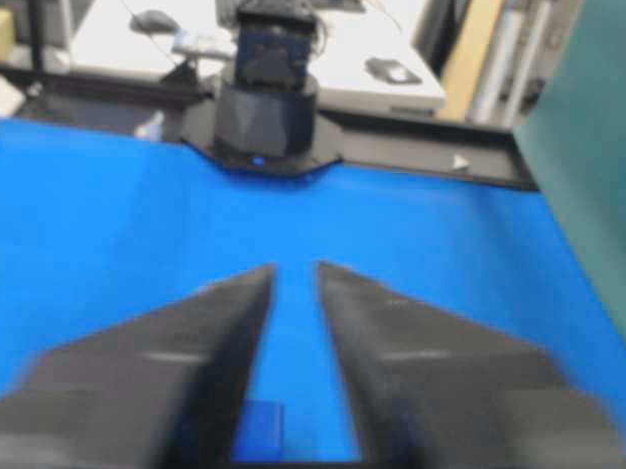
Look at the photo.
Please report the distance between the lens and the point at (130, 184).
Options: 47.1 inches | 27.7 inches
27.7 inches
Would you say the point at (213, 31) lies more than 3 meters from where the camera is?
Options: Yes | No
No
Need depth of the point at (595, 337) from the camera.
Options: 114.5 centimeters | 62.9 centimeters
62.9 centimeters
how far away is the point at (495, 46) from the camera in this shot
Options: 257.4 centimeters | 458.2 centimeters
257.4 centimeters
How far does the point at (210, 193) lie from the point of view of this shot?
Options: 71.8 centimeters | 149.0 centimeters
71.8 centimeters
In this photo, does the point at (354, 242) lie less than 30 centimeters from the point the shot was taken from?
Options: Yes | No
No
